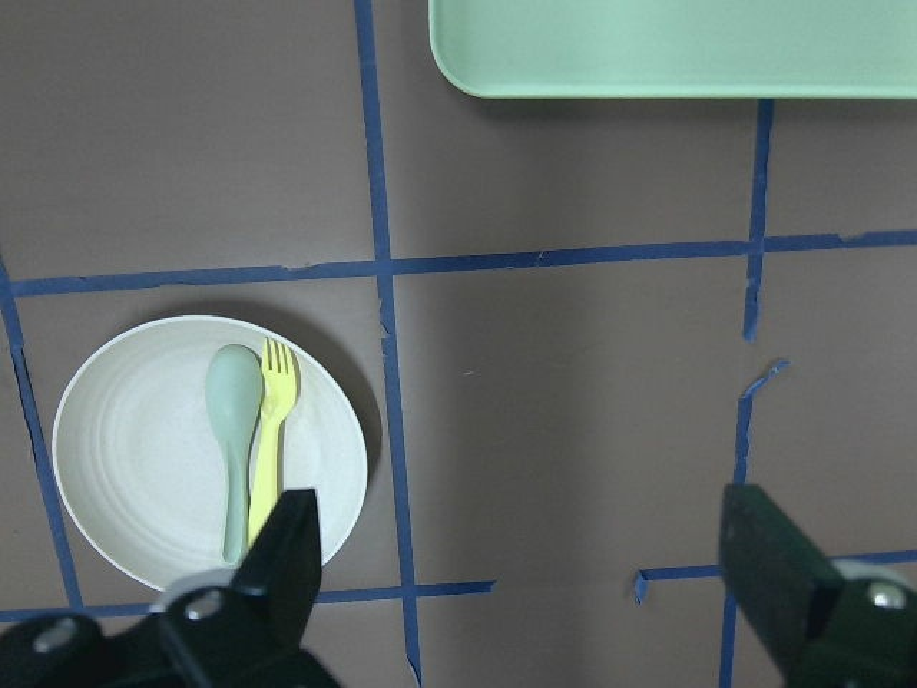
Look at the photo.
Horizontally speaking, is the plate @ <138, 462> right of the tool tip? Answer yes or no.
No
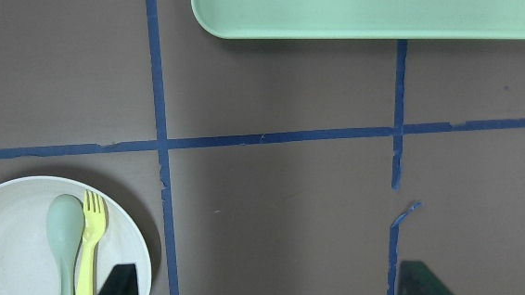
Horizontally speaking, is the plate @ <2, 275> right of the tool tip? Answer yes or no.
No
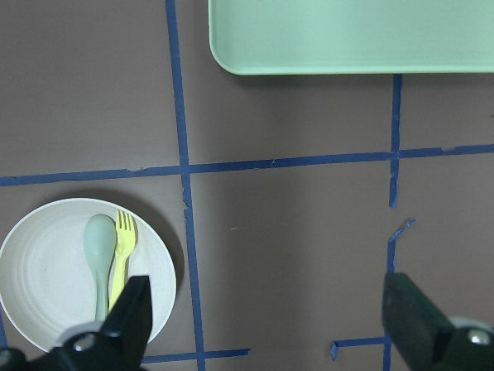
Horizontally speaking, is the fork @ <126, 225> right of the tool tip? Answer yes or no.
No
